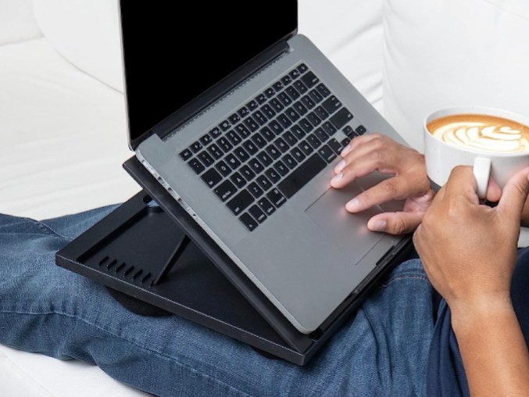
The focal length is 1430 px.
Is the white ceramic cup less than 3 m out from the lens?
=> yes
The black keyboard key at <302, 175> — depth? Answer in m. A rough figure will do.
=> about 1.5 m
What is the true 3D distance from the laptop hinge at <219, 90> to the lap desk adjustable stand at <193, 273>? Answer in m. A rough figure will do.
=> about 0.2 m
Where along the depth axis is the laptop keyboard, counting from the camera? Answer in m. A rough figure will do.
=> about 1.5 m
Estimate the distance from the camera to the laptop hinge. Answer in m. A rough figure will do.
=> about 1.5 m
